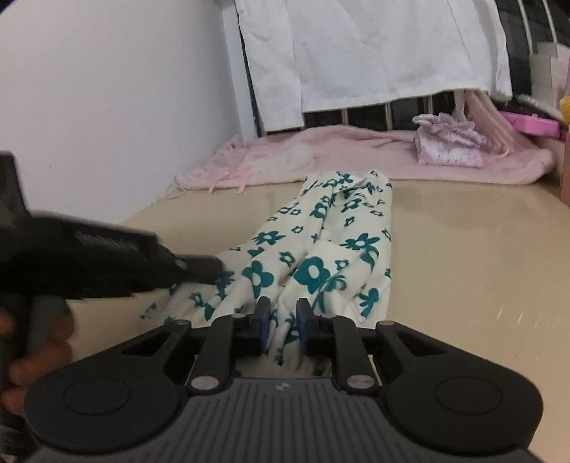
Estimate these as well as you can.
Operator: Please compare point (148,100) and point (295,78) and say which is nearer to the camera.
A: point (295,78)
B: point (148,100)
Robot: B
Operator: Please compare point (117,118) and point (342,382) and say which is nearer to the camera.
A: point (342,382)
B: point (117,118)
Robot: A
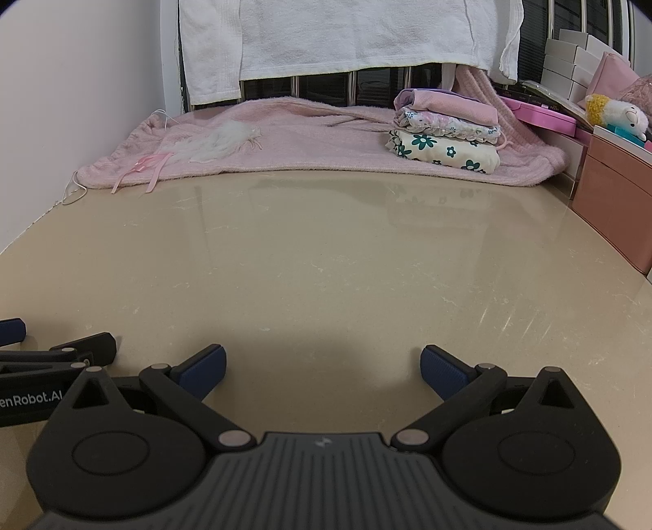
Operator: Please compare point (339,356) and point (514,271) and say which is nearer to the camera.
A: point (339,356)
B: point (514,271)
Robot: A
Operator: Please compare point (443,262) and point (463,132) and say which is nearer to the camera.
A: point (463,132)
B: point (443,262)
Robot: B
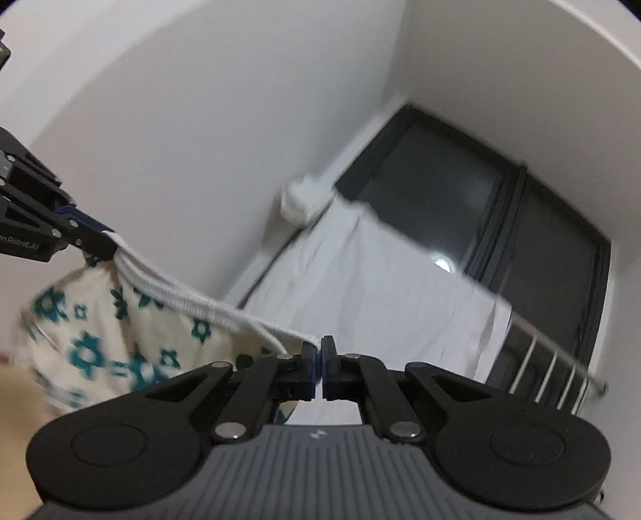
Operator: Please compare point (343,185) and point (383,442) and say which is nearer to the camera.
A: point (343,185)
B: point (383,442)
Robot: B
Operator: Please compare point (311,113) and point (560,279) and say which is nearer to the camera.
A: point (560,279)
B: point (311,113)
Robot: B
